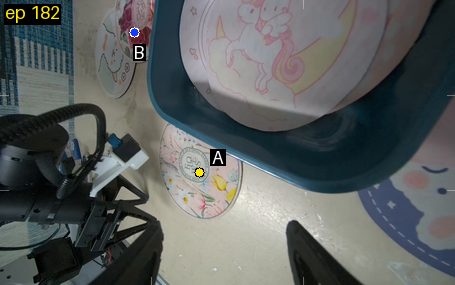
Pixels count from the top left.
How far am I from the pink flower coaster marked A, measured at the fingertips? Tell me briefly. 7.1 inches from the fingertips.
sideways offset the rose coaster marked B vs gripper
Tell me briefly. Looks like 7.3 inches to the left.
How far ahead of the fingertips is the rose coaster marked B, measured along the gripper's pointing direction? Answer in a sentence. I'd say 12.5 inches.
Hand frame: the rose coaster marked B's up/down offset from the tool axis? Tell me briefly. Approximately 5.0 inches up.
